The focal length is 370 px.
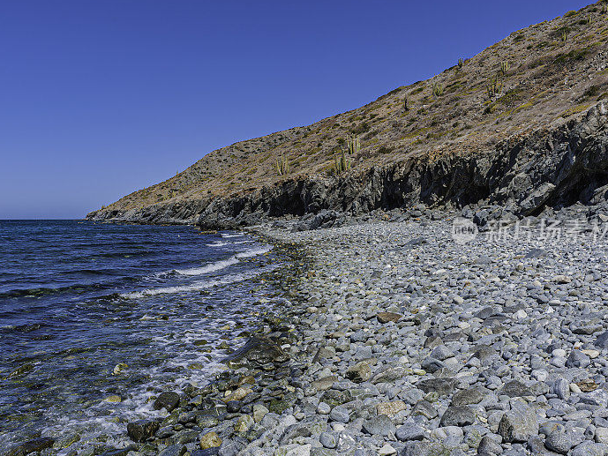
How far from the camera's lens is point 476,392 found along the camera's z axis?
5407 mm

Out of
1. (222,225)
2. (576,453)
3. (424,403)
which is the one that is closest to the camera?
(576,453)

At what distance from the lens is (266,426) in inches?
227

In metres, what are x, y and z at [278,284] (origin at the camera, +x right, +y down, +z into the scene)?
(-1.14, 2.51, 16.43)

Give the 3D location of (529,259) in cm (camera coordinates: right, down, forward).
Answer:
(752, 106, 1256)

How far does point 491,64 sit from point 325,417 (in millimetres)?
82925

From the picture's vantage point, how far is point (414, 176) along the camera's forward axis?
128ft

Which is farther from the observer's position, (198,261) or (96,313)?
(198,261)

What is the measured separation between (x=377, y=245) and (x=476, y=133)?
25714 millimetres

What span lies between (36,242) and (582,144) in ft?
171

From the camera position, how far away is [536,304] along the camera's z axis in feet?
27.9

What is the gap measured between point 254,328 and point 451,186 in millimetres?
28982

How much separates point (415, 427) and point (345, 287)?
29.2 feet

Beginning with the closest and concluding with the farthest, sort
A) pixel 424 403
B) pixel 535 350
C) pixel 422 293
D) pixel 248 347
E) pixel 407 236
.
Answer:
pixel 424 403
pixel 535 350
pixel 248 347
pixel 422 293
pixel 407 236

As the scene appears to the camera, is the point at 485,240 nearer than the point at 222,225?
Yes

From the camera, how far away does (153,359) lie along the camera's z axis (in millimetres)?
8884

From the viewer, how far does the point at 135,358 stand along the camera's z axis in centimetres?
890

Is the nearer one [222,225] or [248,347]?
[248,347]

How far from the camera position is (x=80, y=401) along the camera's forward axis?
691cm

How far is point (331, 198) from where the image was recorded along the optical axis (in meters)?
49.1

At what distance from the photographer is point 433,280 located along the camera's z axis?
12416mm

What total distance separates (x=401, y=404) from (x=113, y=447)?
4448 mm

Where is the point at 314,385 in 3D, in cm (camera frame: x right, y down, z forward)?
(20, 293, 687)
